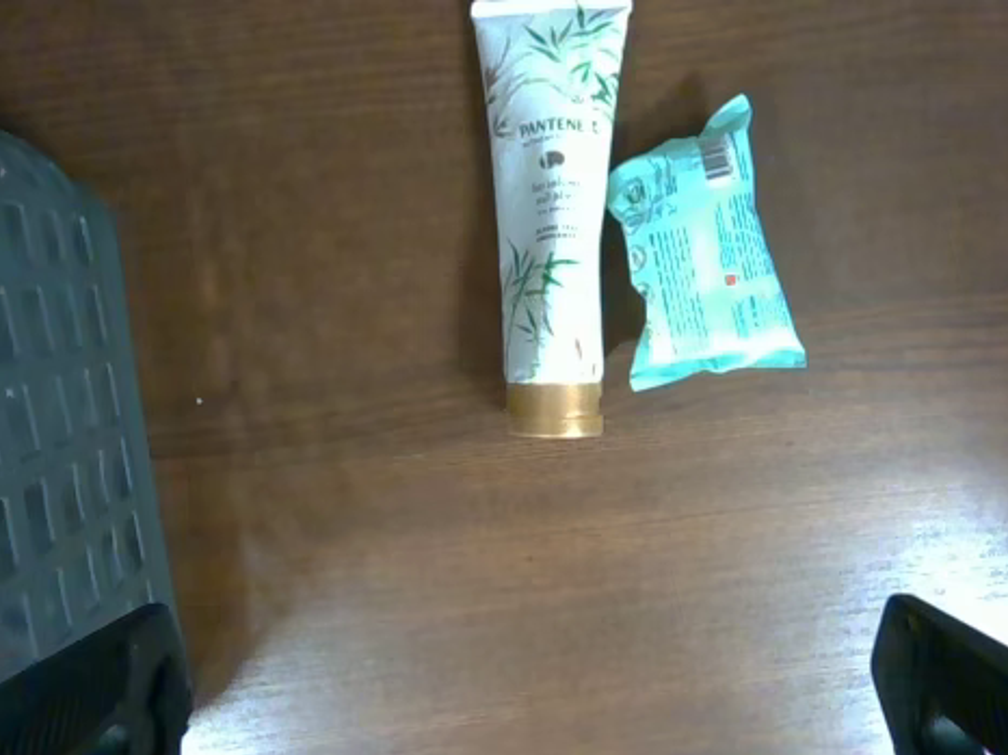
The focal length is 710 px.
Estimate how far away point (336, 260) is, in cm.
36.9
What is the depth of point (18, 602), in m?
0.248
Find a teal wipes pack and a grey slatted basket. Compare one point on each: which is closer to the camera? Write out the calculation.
Teal wipes pack: pixel (717, 332), depth: about 33.6 cm
Grey slatted basket: pixel (1, 528), depth: about 24.3 cm
Compare the depths: 24.3 < 33.6
Closer to the camera: grey slatted basket
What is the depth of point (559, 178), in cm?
32.5
